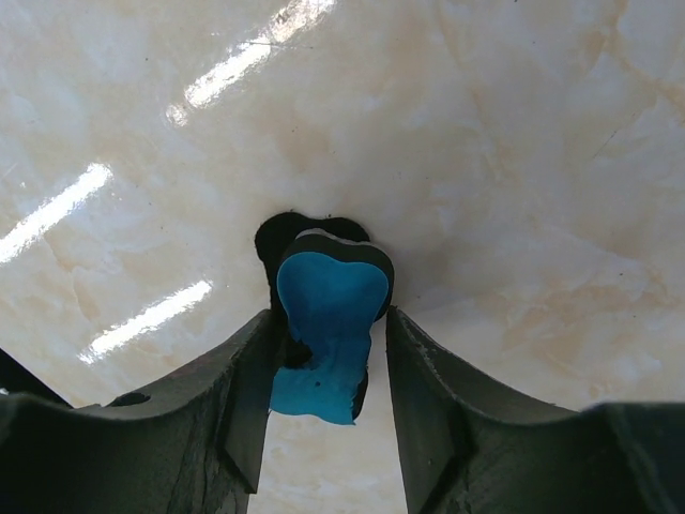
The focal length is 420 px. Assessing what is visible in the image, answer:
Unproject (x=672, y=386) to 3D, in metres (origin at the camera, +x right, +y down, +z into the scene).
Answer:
(0.126, 0.048, 0.158)

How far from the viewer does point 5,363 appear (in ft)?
0.626

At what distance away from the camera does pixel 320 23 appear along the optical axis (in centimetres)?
10.9

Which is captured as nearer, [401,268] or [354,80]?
[354,80]

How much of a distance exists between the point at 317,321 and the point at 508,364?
0.082 meters

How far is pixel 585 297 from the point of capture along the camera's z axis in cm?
14.3

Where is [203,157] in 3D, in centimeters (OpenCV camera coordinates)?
(-4.3, -3.2, 13.1)

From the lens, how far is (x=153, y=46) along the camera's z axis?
11.6cm

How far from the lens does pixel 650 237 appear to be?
5.11 inches

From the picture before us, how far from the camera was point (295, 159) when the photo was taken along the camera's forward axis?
12.8cm

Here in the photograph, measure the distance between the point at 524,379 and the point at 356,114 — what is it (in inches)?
4.71

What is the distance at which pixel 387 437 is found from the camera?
0.189 m

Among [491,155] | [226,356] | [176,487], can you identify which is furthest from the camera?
[491,155]

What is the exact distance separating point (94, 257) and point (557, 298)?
167 millimetres

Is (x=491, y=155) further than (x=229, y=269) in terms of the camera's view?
No

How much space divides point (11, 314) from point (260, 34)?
0.511 ft

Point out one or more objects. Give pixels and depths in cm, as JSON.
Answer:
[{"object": "eraser", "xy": [328, 311], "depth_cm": 12.6}]

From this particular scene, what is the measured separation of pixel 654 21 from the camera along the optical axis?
10.2cm
